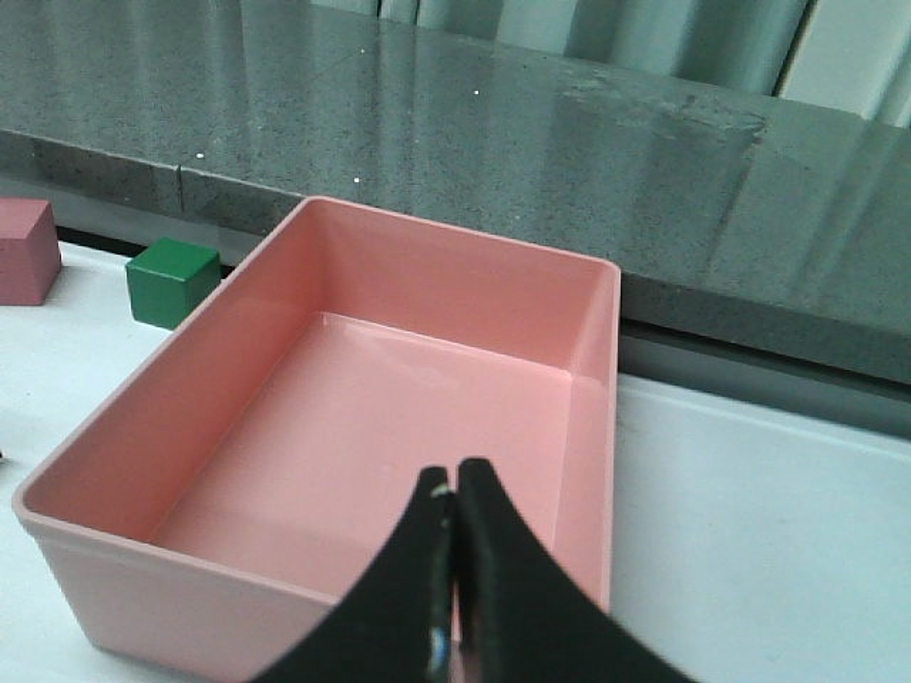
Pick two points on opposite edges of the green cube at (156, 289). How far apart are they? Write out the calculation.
True size: about 7.2 cm
Endpoints: (132, 314), (200, 246)
Size in the image = sqrt((200 - 132)^2 + (314 - 246)^2) = 96 px
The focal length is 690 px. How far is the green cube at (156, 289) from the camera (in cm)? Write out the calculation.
Depth = focal length * true size / size in the image = 690 * 7.2 / 96 = 51.8 cm
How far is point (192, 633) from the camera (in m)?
0.300
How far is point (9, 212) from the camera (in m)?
0.538
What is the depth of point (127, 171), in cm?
56.4
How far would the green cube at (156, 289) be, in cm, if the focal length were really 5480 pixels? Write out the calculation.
Depth = focal length * true size / size in the image = 5480 * 7.2 / 96 = 411.0 cm
